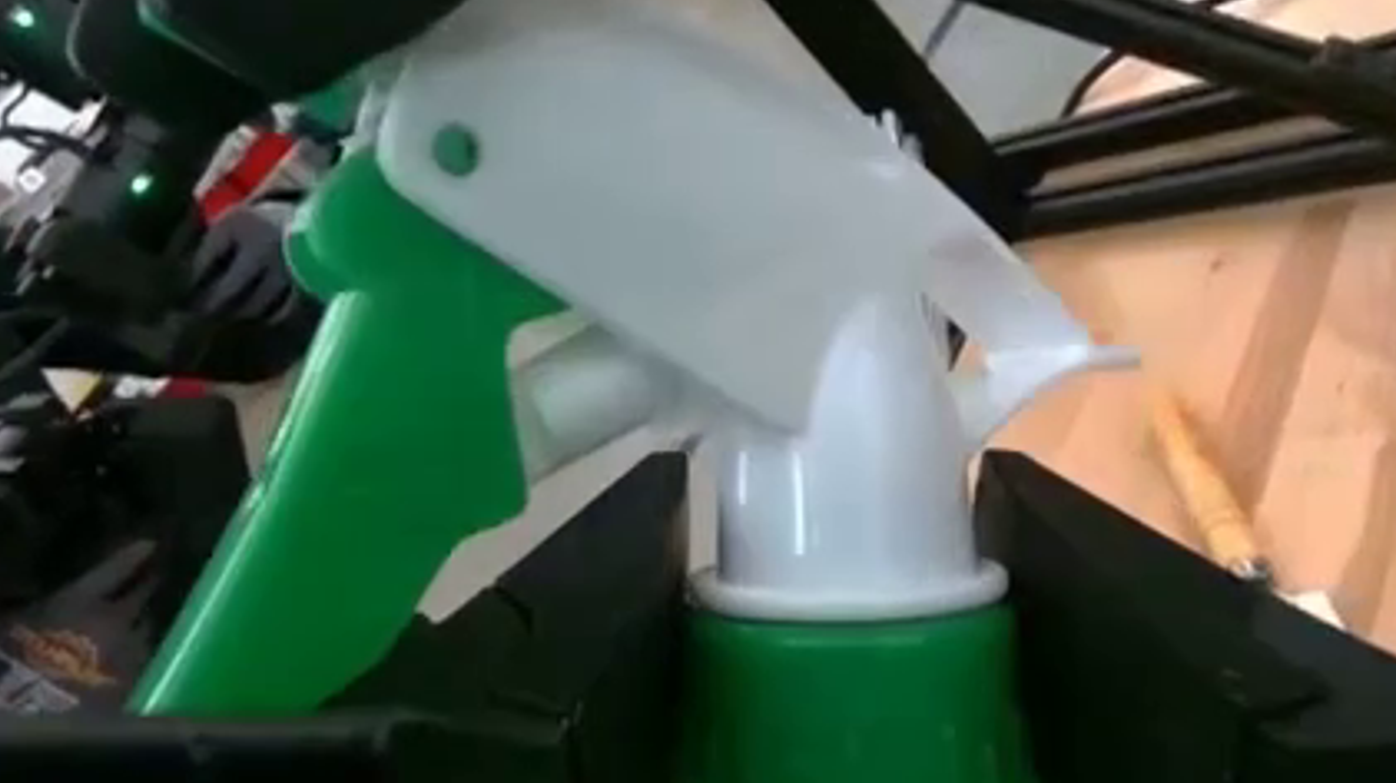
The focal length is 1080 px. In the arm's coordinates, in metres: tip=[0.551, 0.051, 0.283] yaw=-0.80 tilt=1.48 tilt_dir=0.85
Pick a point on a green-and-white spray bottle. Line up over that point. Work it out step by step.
Green-and-white spray bottle: at (595, 170)
Spot straight below the gripper: (826, 497)
Error right in the picture: about 0.008 m (as if seen from straight overhead; perspective puts the point's pixel left of the landing spot)
Error up in the picture: about -0.005 m (as if seen from straight overhead; perspective puts the point's pixel above the landing spot)
Picture right, in the arm's axes = (cos(yaw), sin(yaw)) = (cos(-0.80), sin(-0.80)) = (0.697, -0.717)
Picture up, in the arm's axes = (-sin(yaw), cos(yaw)) = (0.717, 0.697)
Move = error right * picture right + error up * picture up = 0.008 * (0.697, -0.717) + (-0.005) * (0.717, 0.697) = (0.002, -0.009) m
New position = tip + move = (0.551, 0.051) + (0.002, -0.009) = (0.553, 0.042) m
Length of the move = sqrt(0.002^2 + (-0.009)^2) = 0.009 m
Lined up to begin with (within 0.02 m)? 0.009 < 0.02, so yes
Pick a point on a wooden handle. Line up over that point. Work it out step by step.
Wooden handle: at (1198, 482)
Spot straight below the gripper: (826, 497)
Error right in the picture: about 0.021 m
Error up in the picture: about 0.235 m
Picture right, in the arm's axes = (cos(yaw), sin(yaw)) = (cos(-0.80), sin(-0.80)) = (0.697, -0.717)
Picture up, in the arm's axes = (-sin(yaw), cos(yaw)) = (0.717, 0.697)
Move = error right * picture right + error up * picture up = 0.021 * (0.697, -0.717) + 0.235 * (0.717, 0.697) = (0.183, 0.149) m
New position = tip + move = (0.551, 0.051) + (0.183, 0.149) = (0.734, 0.200) m
Length of the move = sqrt(0.183^2 + 0.149^2) = 0.236 m
Lined up to begin with (within 0.02 m)? 0.236 >= 0.02, so no
